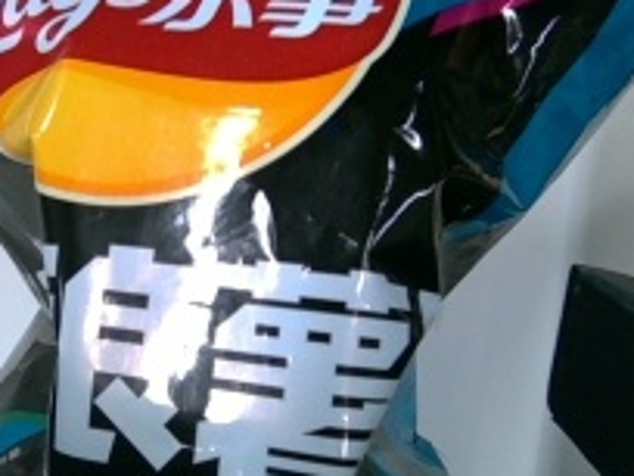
- depth of the spot at pixel <508, 70>
In cm, please. Tell me briefly.
- The spot at pixel <508, 70> has a depth from the camera of 8.0 centimeters.
- From this vantage point, how far off is the spot at pixel <166, 7>? In cm, please. Tell me briefly.
- Seen from the camera, the spot at pixel <166, 7> lies at a depth of 7.7 centimeters.
- the spot at pixel <175, 443> further than 12 centimeters from cam
- no
- Could you estimate how far the spot at pixel <17, 157> is from the camera? In cm, please. Tell me briefly.
- The range from the camera to the spot at pixel <17, 157> is 6.4 centimeters.
